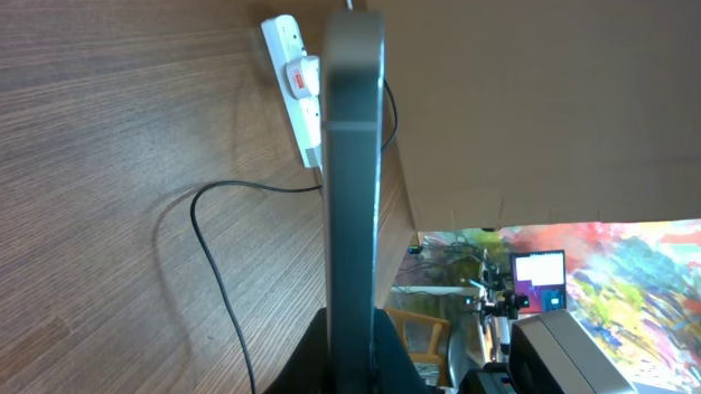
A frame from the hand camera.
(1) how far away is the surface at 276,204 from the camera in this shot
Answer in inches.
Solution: 18.3
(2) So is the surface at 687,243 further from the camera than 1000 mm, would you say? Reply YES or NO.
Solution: YES
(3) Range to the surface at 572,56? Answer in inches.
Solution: 27.0
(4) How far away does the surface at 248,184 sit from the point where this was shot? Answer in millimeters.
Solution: 419
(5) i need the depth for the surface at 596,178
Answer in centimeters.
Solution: 77.4
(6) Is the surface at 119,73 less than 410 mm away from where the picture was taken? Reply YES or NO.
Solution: YES
